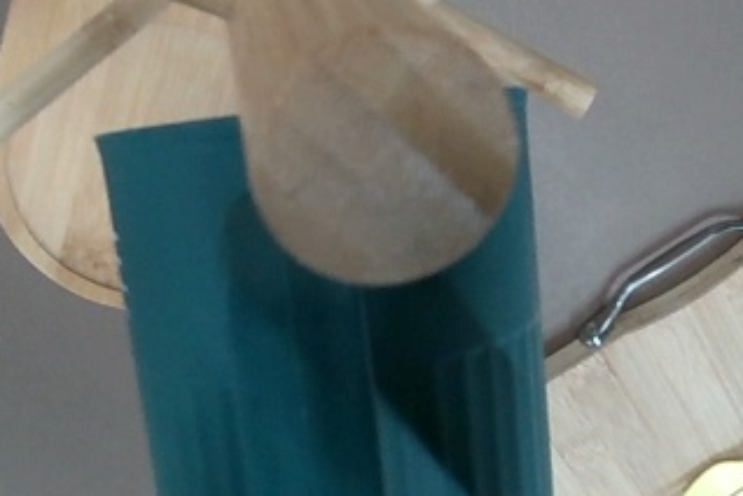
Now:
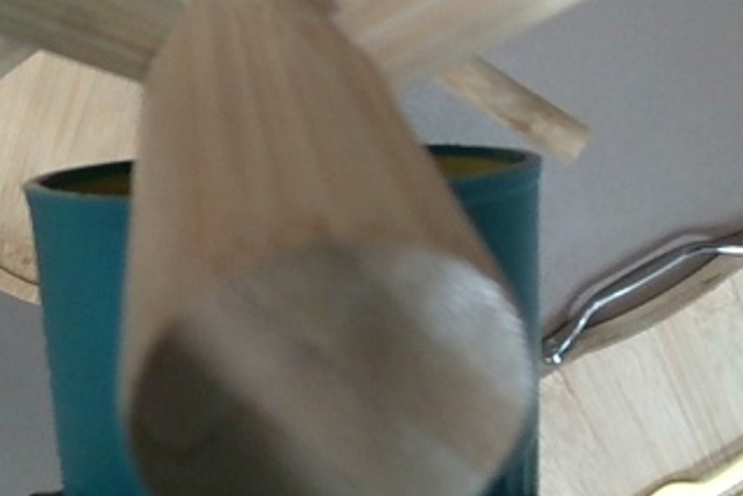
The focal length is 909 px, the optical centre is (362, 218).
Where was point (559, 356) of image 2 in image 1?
[599, 339]
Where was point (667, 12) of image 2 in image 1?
[677, 3]
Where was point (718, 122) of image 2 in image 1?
[735, 105]
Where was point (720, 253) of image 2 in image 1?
out of view
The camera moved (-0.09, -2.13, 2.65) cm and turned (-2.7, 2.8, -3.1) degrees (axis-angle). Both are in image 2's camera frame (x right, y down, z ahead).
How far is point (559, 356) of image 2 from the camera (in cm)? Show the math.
In image 1: (599, 339)
Lens distortion: small
Without the rotation = (599, 339) rotated by (2.7, -2.8, 3.1) degrees = (545, 306)
Shift in y = 306 - 356 = -50 px
Pixels from centre = 306 - 218 = 88 px
Depth = (focal length * move down - pixels from centre * move ahead) / shift = (909 * (-2.13) - 88 * 2.65) / (-50) = (-1936.17 - 233.2) / (-50) = -2169.37 / (-50) = 43.4 cm
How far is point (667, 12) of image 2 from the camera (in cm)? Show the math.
In image 1: (677, 3)
Lens distortion: small
Without the rotation = (677, 3) rotated by (2.7, -2.8, 3.1) degrees = (644, -23)
Shift in y = -23 - 12 = -35 px
Pixels from centre = -23 - 218 = -241 px
Depth = (focal length * move down - pixels from centre * move ahead) / shift = (909 * (-2.13) - (-241) * 2.65) / (-35) = (-1936.17 - (-638.65)) / (-35) = -1297.52 / (-35) = 37.1 cm
